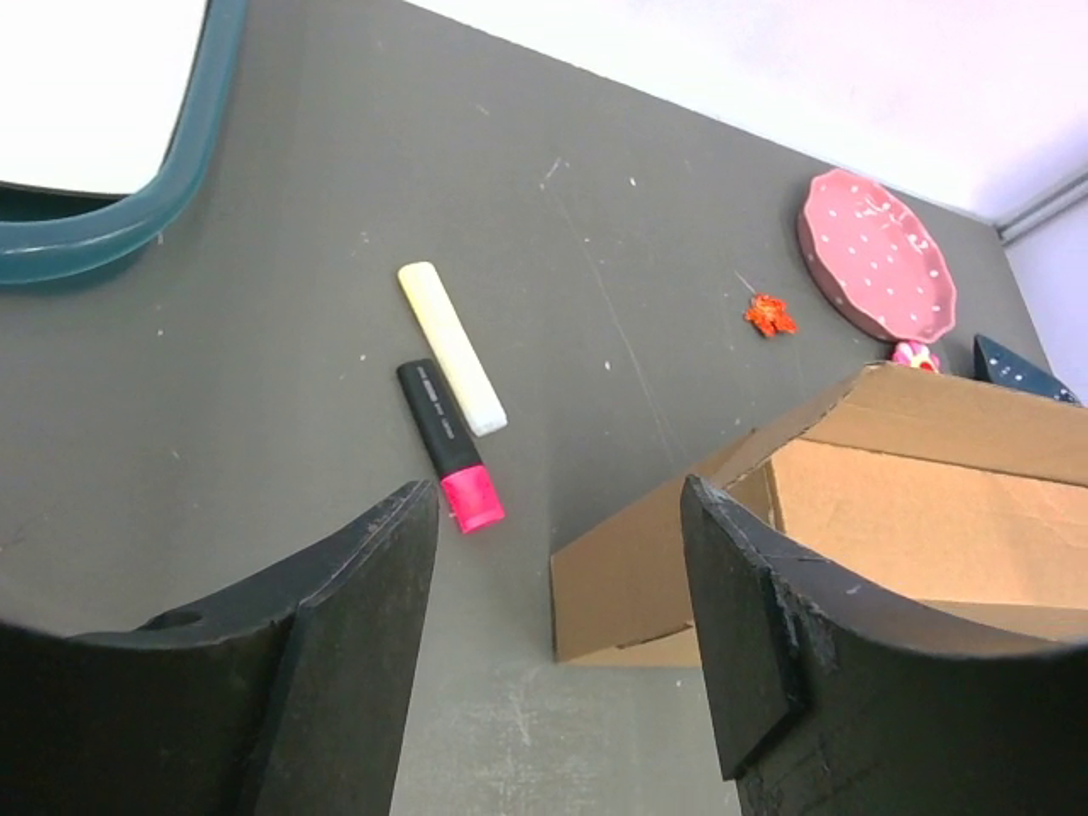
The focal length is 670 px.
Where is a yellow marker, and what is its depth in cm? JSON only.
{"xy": [420, 281], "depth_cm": 40.7}
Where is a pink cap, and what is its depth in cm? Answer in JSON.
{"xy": [470, 492], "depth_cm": 36.8}
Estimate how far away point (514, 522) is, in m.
0.390
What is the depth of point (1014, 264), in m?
0.853
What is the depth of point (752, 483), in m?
0.244
